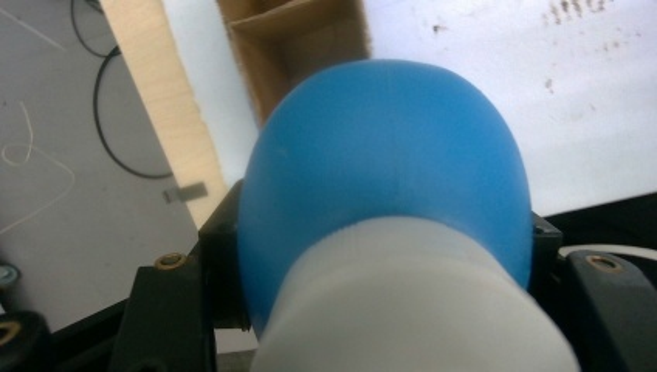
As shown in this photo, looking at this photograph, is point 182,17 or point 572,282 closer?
point 572,282

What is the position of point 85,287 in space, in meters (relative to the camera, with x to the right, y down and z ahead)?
(-0.986, 0.410, 1.354)

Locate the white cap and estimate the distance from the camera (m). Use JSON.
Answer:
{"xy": [409, 310], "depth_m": 0.050}

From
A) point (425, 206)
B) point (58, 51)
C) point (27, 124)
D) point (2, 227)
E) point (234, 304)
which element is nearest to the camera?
point (425, 206)

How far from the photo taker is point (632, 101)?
1.241ft

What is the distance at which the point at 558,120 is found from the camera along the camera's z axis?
0.391 meters

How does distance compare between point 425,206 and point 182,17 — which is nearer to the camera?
point 425,206

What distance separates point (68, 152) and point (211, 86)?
1.076m

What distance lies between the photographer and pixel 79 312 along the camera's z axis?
139.9 cm

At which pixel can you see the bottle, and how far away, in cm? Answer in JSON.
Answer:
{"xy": [388, 154], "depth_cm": 7.4}

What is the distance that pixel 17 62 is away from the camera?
1097mm

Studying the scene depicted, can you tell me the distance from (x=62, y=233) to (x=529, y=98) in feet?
5.129

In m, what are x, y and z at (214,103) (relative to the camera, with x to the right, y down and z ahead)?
(-0.147, -0.108, 0.433)

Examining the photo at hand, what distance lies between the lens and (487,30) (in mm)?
371

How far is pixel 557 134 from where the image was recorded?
1.299ft

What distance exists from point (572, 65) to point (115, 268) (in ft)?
5.011

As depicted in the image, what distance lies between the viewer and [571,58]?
0.372m

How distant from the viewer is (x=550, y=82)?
381mm

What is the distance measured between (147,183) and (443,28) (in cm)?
113.4
